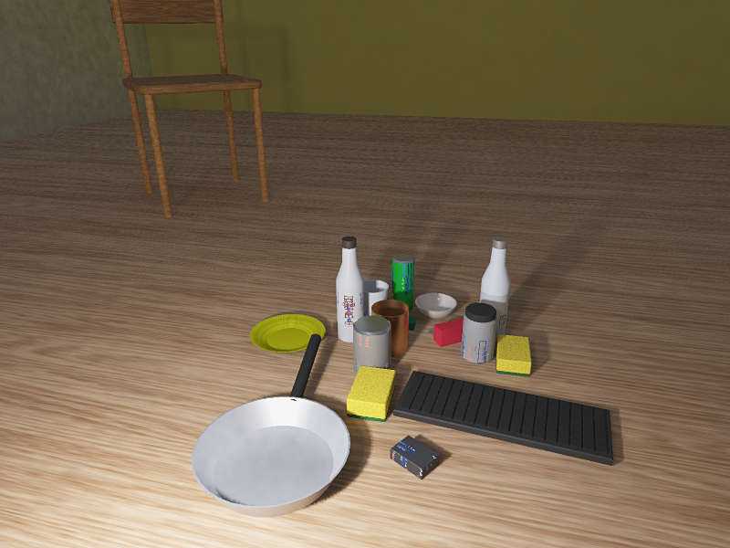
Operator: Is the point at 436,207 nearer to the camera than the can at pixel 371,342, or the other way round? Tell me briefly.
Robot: Closer: the can at pixel 371,342
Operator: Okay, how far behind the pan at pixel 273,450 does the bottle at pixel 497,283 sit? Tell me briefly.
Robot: Around 24.4 centimetres deeper.
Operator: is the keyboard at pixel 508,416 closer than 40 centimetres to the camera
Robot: no
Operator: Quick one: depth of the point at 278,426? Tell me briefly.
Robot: I'd estimate 92.3 centimetres.
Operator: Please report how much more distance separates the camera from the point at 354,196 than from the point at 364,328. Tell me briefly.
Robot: 119.3 centimetres behind.
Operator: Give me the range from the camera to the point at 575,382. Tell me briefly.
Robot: It's roughly 104.0 centimetres from the lens.
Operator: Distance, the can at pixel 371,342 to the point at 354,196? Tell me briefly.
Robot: approx 128.4 centimetres
